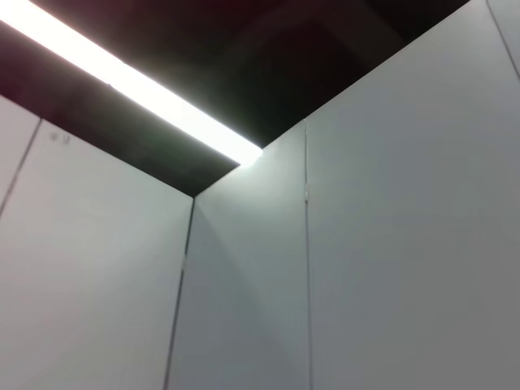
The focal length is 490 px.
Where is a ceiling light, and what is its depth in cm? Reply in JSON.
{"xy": [22, 15], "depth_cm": 103.2}
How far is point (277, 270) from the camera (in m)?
0.883
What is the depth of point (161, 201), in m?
1.217
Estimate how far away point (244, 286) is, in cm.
93.9
